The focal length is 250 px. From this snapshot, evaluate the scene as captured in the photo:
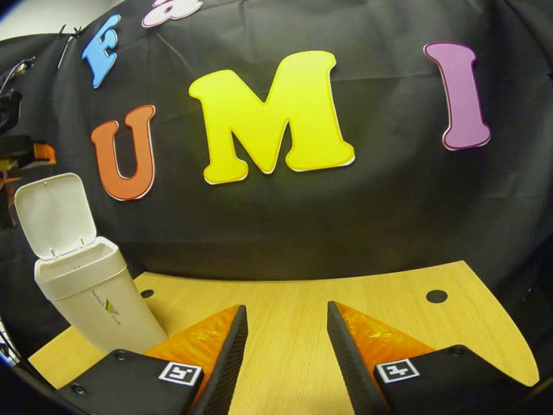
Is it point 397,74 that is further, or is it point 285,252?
point 285,252

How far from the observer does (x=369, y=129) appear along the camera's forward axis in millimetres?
467

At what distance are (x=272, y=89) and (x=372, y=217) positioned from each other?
1.352 ft

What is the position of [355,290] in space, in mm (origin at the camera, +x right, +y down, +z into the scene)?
(211, 258, 595)

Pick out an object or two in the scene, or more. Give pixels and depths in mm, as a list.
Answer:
- wooden table [294, 373]: 360 mm
- bin [94, 289]: 344 mm

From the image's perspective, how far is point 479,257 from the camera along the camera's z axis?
0.536 m

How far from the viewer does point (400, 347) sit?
3.27 inches

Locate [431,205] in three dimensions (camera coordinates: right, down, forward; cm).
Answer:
(38.1, -0.3, 50.6)

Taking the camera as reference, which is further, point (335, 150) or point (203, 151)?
point (203, 151)

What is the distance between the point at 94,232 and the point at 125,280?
0.730 feet

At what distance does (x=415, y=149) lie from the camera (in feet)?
1.499

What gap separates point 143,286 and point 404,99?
1.030m

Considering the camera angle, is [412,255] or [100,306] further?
[412,255]

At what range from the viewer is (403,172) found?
483 millimetres

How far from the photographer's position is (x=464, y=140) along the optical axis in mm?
419

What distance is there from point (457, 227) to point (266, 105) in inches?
23.93

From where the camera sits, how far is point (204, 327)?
118mm

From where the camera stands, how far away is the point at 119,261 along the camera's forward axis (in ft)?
1.319
